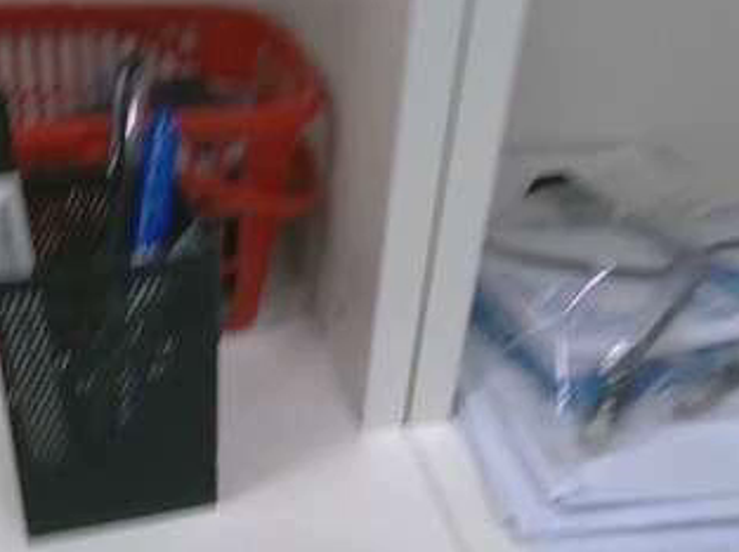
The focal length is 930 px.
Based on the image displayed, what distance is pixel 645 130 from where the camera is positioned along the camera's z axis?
64.7 centimetres

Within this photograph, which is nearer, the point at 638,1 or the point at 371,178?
the point at 371,178

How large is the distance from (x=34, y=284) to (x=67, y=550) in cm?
10.6

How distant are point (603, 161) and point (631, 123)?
50 mm

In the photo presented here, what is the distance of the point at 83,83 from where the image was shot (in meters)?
0.508

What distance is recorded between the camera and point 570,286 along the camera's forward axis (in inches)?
15.93

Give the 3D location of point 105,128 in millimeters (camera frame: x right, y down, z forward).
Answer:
(-101, -56, 348)

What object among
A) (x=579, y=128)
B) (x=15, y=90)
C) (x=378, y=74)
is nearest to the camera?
(x=378, y=74)

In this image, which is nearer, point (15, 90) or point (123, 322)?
point (123, 322)

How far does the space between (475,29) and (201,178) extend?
12.2 cm

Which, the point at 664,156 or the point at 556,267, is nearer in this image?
the point at 556,267

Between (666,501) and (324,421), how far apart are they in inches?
5.42

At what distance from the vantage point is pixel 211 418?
31.8 centimetres

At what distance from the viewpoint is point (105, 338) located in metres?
0.287

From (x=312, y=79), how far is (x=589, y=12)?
250 millimetres

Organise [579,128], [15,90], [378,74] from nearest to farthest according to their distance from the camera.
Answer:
[378,74], [15,90], [579,128]

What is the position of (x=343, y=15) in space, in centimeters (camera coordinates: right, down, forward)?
(-1.2, -10.5, 39.0)

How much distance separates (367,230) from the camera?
36.7 cm

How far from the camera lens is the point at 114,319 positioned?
285 millimetres

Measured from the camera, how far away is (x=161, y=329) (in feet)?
0.961

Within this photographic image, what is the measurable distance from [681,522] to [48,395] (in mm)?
237

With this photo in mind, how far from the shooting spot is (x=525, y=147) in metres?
0.629

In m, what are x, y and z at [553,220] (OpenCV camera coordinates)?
(0.091, -0.027, 0.484)
